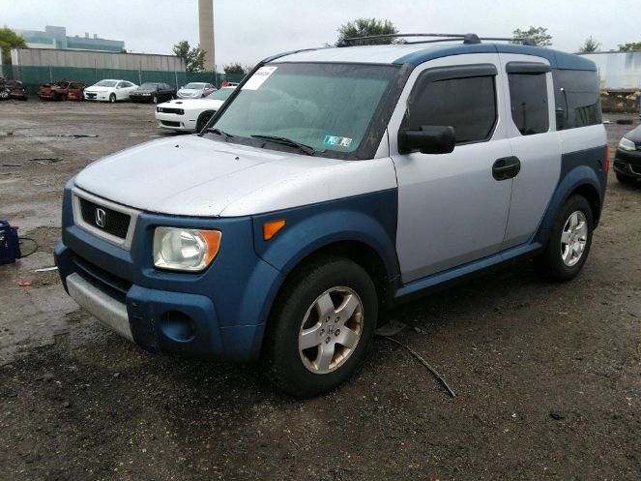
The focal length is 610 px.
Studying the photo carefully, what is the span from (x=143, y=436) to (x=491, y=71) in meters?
3.20

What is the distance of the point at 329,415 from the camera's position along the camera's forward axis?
3.28 m

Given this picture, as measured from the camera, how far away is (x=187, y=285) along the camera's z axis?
117 inches

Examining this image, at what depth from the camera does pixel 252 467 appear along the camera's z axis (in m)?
2.87

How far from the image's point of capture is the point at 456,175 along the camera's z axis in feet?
12.7

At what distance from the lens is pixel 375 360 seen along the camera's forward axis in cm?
387

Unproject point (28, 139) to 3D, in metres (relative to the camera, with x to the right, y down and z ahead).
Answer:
(-7.15, -2.47, 15.36)

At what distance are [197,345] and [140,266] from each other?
1.57 ft

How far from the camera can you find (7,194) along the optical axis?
878 centimetres

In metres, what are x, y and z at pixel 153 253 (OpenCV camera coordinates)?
(-0.82, 0.06, 3.04)

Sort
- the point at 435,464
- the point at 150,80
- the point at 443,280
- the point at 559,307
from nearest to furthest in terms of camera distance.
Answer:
the point at 435,464, the point at 443,280, the point at 559,307, the point at 150,80

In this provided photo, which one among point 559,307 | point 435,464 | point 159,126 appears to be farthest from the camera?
point 159,126

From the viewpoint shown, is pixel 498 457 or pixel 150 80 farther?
pixel 150 80

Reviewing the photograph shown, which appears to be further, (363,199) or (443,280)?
(443,280)

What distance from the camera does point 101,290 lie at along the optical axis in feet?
11.3

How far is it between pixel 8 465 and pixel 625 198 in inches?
345

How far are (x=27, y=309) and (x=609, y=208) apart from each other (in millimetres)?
7317

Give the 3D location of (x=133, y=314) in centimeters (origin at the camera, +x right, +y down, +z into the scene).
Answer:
(-92, 36, 306)

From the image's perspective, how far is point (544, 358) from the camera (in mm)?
3889

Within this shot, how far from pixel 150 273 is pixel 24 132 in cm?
1635

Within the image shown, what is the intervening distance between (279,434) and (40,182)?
799 centimetres

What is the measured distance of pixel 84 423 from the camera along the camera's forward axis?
126 inches

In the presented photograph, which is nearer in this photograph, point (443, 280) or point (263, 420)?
point (263, 420)
